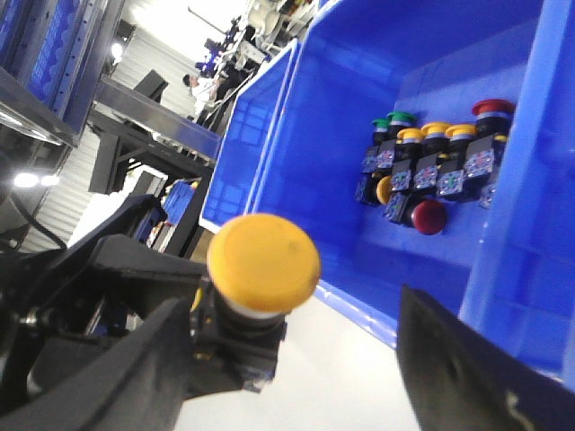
How much jaw opening does the yellow button near <264, 265> require? Answer in mm. roughly 39 millimeters
Guess how far the blue crate near <260, 101> is from the lens. Answer in mm. roughly 1036 millimeters
